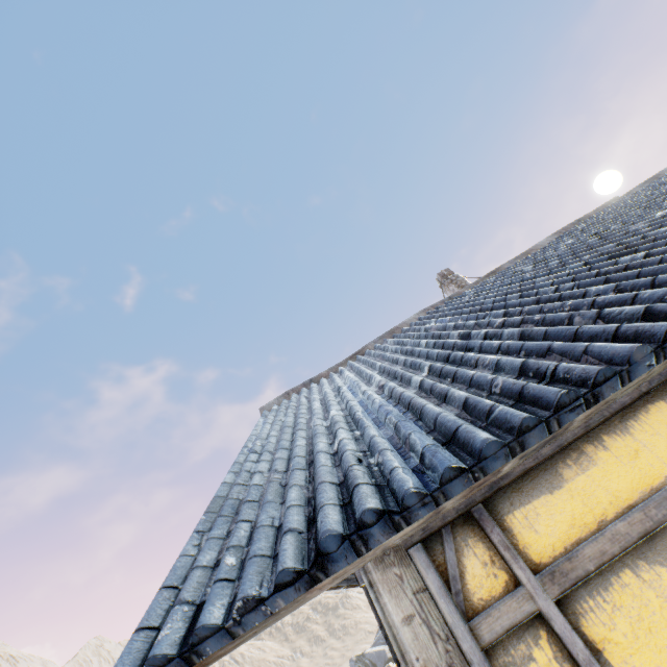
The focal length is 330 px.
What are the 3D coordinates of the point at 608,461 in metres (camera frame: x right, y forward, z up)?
(1.43, 1.74, -0.67)

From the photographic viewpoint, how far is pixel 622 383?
1413mm

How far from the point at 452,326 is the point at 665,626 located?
109 inches

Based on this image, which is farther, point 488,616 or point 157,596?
point 157,596

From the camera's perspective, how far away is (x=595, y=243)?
12.5ft

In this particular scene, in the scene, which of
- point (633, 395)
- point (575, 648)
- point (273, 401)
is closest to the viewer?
point (575, 648)

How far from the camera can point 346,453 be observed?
1996 millimetres

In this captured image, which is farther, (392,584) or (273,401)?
(273,401)

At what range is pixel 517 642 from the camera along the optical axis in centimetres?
146

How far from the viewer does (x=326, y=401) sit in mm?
3787

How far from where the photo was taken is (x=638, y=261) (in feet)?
7.73

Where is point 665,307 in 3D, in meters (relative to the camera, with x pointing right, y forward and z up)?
(1.56, 1.56, 0.12)

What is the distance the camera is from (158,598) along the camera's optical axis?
5.27 ft

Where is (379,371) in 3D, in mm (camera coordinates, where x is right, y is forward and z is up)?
(545, 3918, -447)

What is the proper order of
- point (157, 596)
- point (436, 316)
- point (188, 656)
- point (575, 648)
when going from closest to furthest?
point (188, 656), point (575, 648), point (157, 596), point (436, 316)

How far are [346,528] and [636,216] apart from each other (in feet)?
16.3

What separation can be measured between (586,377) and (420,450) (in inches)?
30.4

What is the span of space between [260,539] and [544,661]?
132 cm

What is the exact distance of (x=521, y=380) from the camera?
1.78 m

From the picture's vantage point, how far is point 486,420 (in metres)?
1.59

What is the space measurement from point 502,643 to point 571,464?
2.96 feet

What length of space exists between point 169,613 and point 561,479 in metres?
2.03

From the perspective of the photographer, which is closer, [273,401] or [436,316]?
[436,316]
